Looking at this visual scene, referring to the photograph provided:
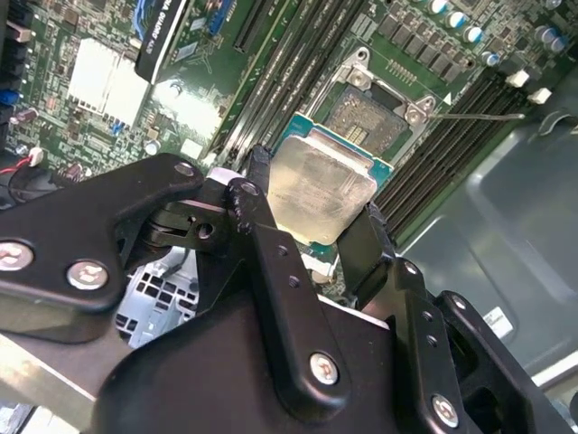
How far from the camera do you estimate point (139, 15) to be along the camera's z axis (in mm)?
204

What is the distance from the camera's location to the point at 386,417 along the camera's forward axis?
0.067m

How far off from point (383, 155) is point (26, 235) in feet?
0.759

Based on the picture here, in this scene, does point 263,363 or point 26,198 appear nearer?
point 263,363

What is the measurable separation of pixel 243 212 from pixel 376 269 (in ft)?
0.178

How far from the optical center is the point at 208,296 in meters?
0.099

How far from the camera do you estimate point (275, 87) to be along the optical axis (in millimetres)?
233

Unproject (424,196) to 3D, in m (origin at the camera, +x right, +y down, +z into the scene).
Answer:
(0.106, -0.014, 0.275)

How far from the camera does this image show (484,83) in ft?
0.753

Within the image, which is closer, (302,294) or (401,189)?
(302,294)

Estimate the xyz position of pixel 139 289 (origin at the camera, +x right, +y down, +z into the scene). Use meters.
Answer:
(-0.130, 0.065, 0.314)

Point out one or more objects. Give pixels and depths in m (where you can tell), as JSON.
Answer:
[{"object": "cpu", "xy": [324, 185], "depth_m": 0.141}, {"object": "thin wire locking lever", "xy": [479, 117]}]

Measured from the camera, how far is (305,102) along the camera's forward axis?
239 millimetres

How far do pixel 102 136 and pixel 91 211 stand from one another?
0.213 metres

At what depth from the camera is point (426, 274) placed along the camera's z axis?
262mm

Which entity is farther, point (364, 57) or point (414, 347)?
point (364, 57)

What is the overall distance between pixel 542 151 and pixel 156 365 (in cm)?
25.6

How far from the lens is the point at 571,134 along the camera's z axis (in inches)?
8.30
